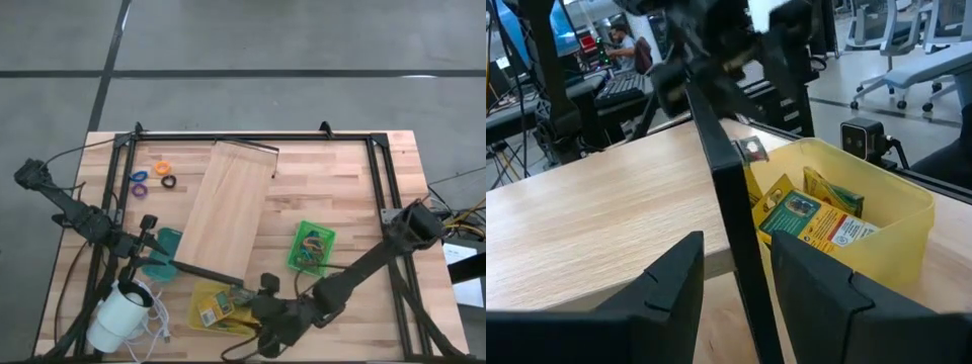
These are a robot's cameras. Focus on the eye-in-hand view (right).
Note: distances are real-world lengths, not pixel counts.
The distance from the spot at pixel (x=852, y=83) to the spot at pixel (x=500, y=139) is 2881 mm.
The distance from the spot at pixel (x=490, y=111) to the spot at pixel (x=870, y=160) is 1209 mm.
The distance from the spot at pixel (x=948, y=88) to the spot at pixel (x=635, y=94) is 2389 mm.
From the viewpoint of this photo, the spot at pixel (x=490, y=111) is 1068 mm away.
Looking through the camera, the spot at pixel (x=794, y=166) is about 380 mm away.
